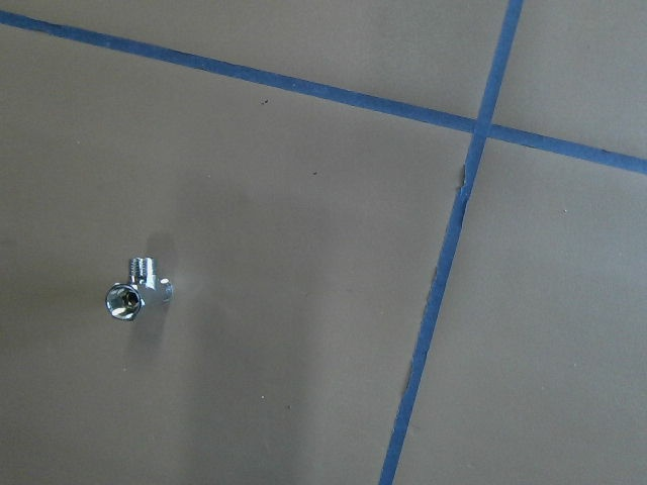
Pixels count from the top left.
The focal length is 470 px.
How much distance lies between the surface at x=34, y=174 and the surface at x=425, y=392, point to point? 13.5 in
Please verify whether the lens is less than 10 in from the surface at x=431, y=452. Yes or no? no
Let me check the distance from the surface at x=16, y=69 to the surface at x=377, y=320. 13.4 in
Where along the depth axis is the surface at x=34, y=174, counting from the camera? 14.3 in
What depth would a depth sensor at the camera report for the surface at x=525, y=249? 13.4 in
